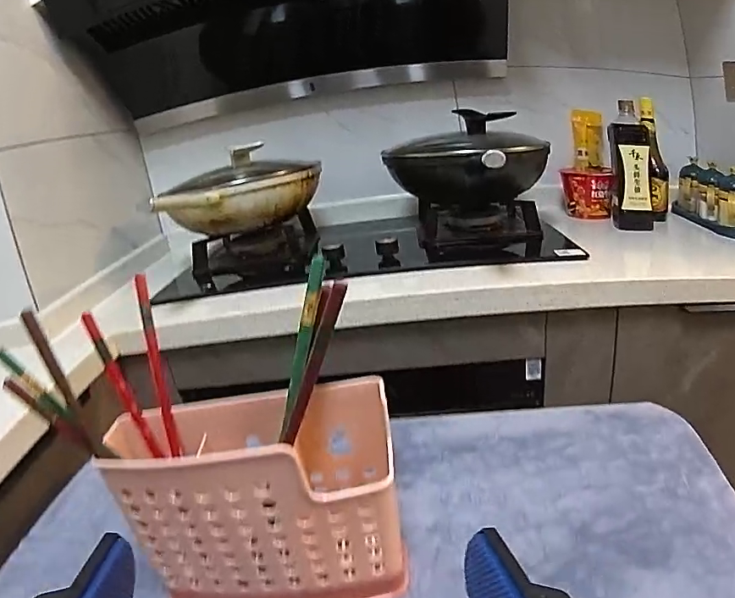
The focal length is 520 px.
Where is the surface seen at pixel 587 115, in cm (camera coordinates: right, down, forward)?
(53.8, -46.6, 115.5)

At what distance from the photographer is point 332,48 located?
3.552ft

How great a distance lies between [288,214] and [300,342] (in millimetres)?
693

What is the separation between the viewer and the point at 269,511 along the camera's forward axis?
11.39 inches

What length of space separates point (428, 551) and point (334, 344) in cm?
45.1

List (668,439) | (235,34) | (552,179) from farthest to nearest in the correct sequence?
1. (552,179)
2. (235,34)
3. (668,439)

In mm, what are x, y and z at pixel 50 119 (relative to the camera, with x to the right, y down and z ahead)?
(-599, -389, 863)

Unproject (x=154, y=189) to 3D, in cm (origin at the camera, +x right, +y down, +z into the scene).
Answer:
(-54.8, -30.9, 129.6)

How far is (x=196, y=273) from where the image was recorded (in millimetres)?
980

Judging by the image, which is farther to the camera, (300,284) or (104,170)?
(104,170)

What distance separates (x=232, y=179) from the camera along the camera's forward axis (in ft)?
2.938

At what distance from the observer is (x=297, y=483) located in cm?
28.2

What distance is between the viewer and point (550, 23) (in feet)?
3.695

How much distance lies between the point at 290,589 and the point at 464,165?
72.5 centimetres

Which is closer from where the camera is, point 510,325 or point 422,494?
point 422,494

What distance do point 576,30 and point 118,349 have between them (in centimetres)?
125.7

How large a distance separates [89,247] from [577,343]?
92.7 cm

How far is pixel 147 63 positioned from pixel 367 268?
717 mm

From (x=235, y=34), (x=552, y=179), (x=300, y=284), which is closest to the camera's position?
(x=300, y=284)

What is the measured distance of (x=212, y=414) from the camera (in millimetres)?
337

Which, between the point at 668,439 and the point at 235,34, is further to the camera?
the point at 235,34

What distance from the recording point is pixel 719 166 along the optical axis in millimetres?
998

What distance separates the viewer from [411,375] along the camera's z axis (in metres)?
0.799
